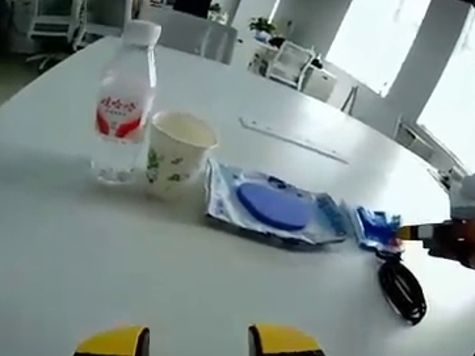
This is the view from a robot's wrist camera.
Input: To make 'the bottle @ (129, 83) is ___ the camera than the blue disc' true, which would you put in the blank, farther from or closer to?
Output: closer to
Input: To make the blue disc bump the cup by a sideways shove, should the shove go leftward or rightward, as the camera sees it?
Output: leftward
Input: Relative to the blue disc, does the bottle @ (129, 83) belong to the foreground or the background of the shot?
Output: the foreground
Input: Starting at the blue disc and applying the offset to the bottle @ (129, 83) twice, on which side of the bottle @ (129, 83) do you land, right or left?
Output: left
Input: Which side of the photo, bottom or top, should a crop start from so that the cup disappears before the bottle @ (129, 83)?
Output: bottom
